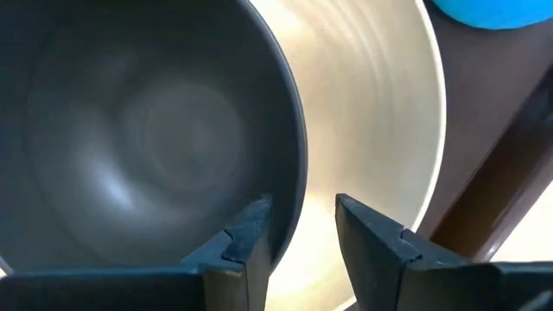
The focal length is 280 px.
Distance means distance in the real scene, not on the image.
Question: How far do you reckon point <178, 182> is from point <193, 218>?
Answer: 0.023 metres

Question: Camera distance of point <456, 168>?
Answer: 0.156 metres

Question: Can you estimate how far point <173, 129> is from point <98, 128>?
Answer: 0.040 metres

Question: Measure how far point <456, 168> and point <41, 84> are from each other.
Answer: 0.219 metres

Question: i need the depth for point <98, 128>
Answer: 0.153 metres

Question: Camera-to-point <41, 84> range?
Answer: 0.135 metres

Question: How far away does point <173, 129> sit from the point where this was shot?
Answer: 0.157 metres

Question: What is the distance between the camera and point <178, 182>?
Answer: 0.161 metres

